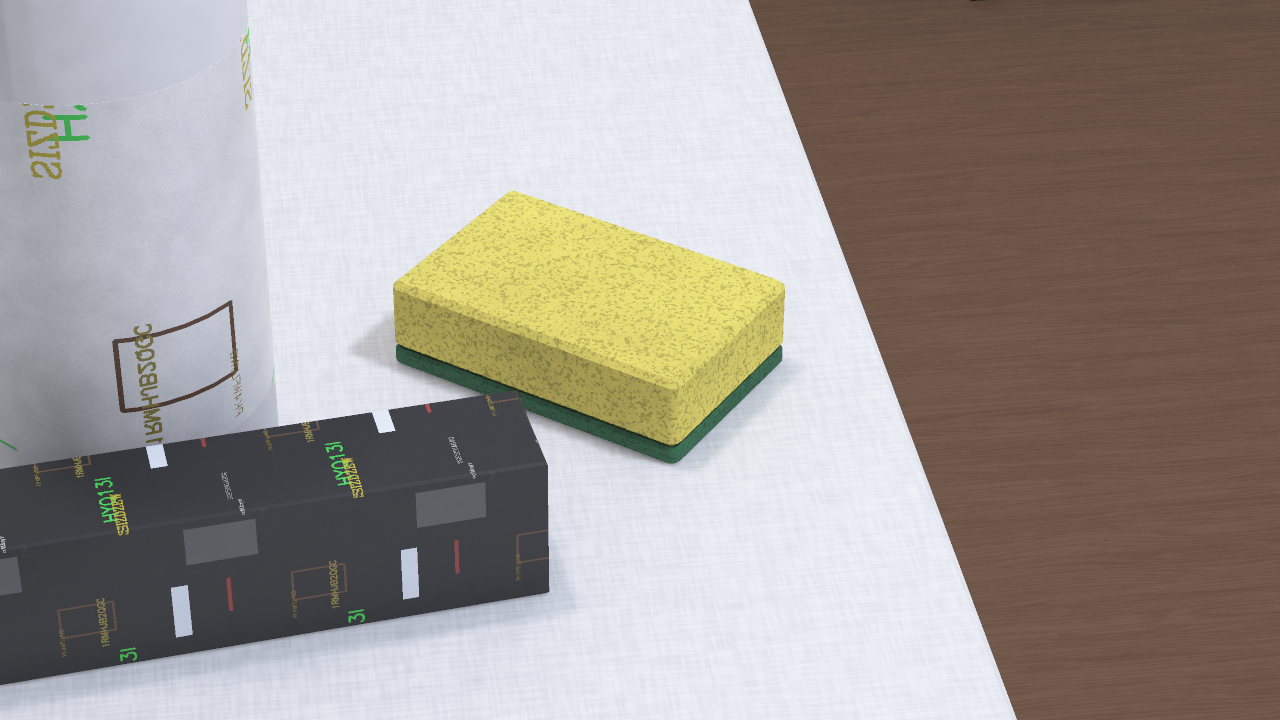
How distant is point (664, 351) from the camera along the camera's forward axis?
89.7 centimetres

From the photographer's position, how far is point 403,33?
3.675 feet

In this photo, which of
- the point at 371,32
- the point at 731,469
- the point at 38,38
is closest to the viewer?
the point at 38,38

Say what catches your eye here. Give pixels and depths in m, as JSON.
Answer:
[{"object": "sponge", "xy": [591, 324], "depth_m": 0.908}]

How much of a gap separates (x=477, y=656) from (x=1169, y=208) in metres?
1.926

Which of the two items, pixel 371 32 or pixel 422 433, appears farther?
pixel 371 32

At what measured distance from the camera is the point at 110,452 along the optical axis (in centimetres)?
82.5

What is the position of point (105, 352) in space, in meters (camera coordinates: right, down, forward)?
(-0.144, -0.002, 0.810)

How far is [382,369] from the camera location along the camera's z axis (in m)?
0.940

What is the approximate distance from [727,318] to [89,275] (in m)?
0.208

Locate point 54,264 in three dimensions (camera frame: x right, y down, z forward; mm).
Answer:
(-155, -25, 794)

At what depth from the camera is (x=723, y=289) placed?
3.033 feet

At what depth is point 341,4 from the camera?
113.8 centimetres

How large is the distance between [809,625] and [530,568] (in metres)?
0.080

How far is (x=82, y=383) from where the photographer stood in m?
0.815

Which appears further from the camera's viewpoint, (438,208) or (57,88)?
(438,208)

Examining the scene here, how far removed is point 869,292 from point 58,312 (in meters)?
1.788

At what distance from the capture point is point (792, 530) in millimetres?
875
